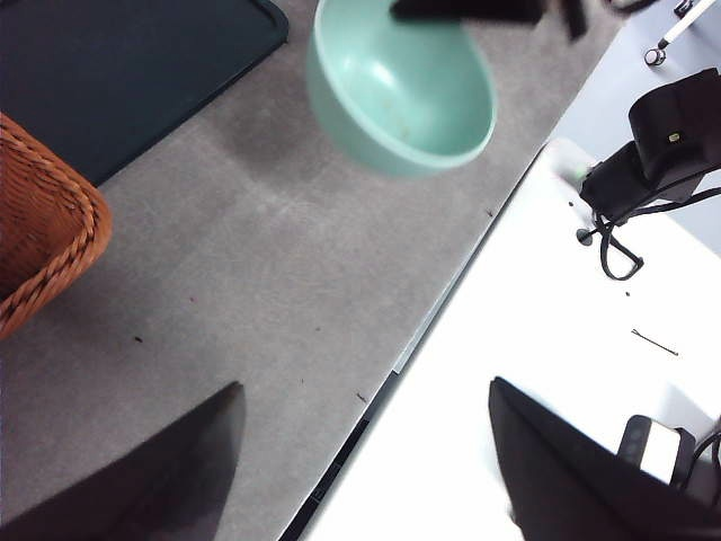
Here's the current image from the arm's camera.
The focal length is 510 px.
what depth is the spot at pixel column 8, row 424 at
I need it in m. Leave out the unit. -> 0.297
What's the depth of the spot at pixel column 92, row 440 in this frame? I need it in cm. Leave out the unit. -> 30.8
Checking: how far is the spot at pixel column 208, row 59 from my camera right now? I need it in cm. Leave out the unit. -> 43.6
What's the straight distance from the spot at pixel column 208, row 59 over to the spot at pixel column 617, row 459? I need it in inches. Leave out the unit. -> 17.6
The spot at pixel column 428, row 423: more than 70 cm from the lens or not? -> No.
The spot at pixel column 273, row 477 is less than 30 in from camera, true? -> Yes.
